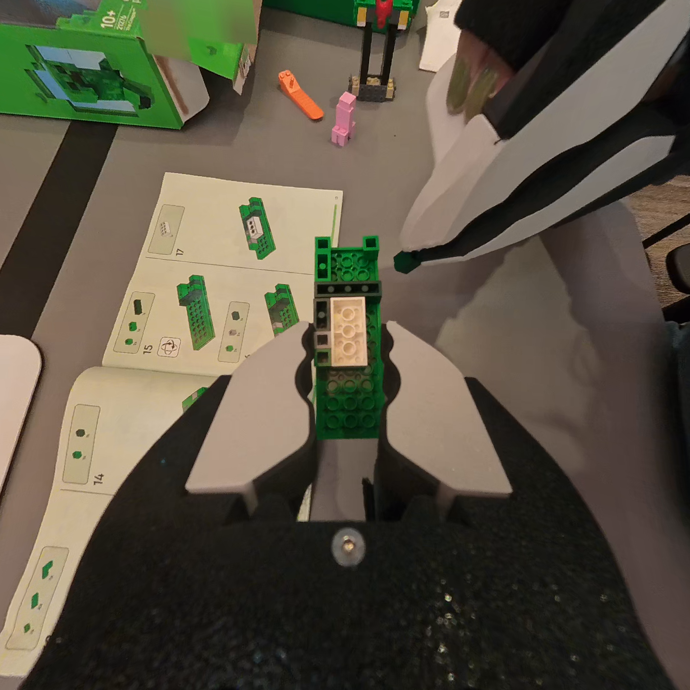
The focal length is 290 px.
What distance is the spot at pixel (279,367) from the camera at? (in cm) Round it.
About 10 cm from the camera.
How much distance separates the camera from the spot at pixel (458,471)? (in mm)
Maybe 66 mm.
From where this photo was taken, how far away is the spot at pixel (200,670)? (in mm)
Maybe 38 mm.
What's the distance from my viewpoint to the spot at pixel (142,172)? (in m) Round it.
Looks like 0.29 m.
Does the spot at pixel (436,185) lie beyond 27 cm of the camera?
no
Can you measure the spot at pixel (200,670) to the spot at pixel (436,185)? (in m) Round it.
I'd say 0.13 m.
